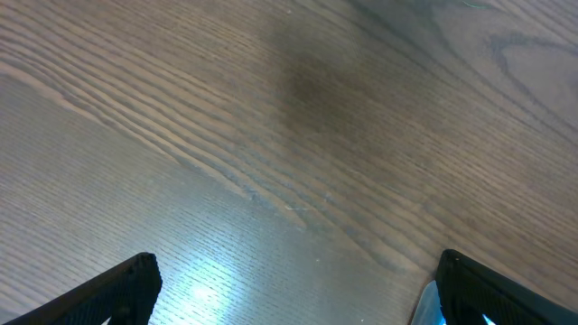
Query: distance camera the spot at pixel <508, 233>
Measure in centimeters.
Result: 29.3 cm
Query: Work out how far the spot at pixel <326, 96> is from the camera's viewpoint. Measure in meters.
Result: 0.292 m
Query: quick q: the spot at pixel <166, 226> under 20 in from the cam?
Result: yes
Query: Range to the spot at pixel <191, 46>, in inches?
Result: 11.4 in
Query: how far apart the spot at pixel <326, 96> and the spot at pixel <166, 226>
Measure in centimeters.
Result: 20.0 cm
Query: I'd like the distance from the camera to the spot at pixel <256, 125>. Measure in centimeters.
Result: 28.8 cm
